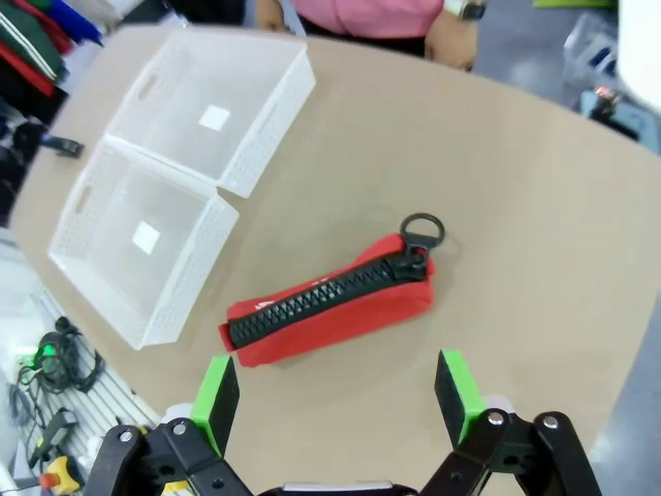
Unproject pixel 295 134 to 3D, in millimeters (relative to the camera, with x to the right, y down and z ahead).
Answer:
(-46, -160, 480)

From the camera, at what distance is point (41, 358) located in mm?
698

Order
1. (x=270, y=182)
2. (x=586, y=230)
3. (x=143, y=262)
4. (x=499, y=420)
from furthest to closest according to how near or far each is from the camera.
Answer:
(x=143, y=262) → (x=270, y=182) → (x=586, y=230) → (x=499, y=420)

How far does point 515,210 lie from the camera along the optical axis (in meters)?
0.375

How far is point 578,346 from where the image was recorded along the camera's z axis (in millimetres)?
322

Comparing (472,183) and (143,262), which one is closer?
(472,183)

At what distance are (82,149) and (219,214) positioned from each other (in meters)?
0.473

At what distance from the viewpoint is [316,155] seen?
18.23 inches

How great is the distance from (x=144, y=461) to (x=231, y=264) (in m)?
0.391

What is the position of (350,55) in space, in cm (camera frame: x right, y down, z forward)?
(2.8, -28.7, 48.6)

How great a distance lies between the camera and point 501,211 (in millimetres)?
380

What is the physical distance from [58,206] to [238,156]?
507 millimetres

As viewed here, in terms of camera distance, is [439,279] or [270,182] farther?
[270,182]

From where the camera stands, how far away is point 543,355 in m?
0.333

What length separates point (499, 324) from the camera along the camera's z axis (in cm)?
35.5

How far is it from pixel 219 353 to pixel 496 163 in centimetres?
40.1

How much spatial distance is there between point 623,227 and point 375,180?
0.300 meters

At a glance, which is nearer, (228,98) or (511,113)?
(511,113)

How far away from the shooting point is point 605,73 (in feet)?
3.694

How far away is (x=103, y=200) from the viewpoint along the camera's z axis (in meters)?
0.550

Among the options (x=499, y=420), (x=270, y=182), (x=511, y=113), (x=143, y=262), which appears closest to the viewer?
(x=499, y=420)

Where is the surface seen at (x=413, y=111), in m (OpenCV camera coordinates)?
(0.103, -0.180, 0.437)

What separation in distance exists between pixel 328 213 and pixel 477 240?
6.81 inches
